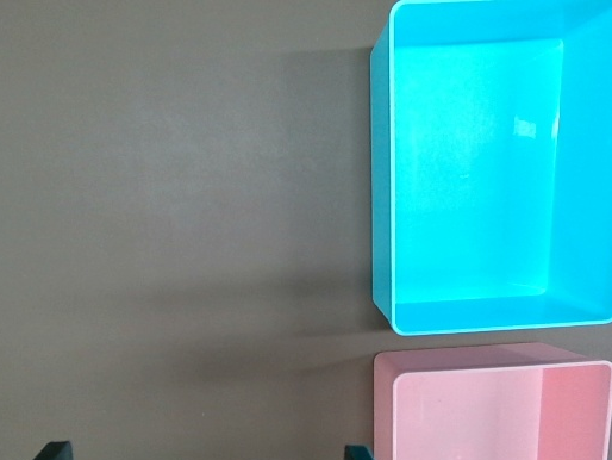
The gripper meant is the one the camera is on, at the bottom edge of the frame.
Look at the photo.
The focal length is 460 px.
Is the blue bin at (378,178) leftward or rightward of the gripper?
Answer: right
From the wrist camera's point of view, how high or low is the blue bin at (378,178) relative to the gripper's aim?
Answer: 0.140 meters up
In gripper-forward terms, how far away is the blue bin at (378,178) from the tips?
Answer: 0.360 meters
